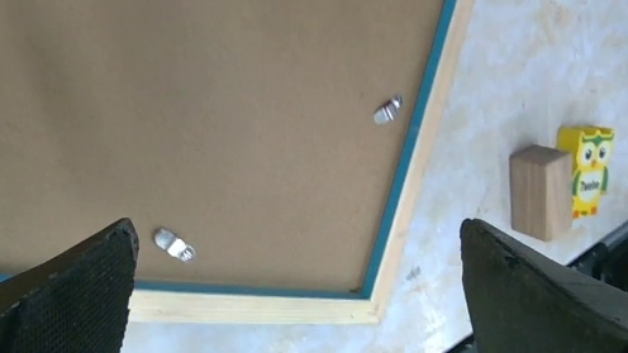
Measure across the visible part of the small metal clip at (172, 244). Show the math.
Actual span ≈ 2.3 cm
Edge pixels: (155, 232), (193, 258)
Span in pixels = √((193 − 155)² + (258 − 232)²) = 46 px
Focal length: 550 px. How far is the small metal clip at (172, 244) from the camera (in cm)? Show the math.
Distance from the camera = focal length × actual span / span in pixels = 550 × 2.3 / 46 = 27.5 cm
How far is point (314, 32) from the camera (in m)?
0.28
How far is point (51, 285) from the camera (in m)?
0.10
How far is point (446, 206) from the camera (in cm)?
36.4
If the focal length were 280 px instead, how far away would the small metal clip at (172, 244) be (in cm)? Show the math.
Distance from the camera = focal length × actual span / span in pixels = 280 × 2.3 / 46 = 14.0 cm
